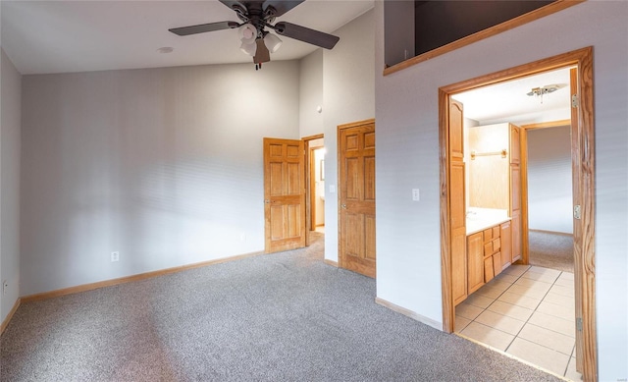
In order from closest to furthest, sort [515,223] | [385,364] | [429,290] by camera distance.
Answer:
[385,364] < [429,290] < [515,223]

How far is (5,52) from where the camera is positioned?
2.51 m

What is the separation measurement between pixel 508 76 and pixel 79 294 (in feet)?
15.0

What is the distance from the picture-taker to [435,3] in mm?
3594

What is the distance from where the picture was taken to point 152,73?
3697 millimetres

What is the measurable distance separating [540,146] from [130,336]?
8130 millimetres

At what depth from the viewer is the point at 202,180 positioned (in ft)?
13.5

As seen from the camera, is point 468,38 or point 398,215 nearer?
point 468,38

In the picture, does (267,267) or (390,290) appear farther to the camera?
(267,267)

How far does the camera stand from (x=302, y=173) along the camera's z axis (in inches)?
203

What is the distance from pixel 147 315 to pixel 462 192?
3.14 meters

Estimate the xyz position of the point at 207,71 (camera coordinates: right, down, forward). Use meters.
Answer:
(-1.54, -1.74, 4.14)

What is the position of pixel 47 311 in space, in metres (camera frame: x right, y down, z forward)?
(-2.60, 1.18, 2.78)

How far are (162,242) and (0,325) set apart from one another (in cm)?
162

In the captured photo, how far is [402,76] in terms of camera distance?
258 centimetres

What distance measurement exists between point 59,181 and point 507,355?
455 cm

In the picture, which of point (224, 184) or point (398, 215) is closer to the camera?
point (398, 215)

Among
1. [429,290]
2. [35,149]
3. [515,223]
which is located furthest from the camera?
[515,223]

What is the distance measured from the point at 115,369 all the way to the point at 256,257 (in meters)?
2.67

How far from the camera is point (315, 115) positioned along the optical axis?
4.76 meters

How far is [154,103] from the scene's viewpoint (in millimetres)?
3732

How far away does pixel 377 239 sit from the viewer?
2875mm

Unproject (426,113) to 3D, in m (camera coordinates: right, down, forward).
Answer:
(0.94, -0.65, 2.39)
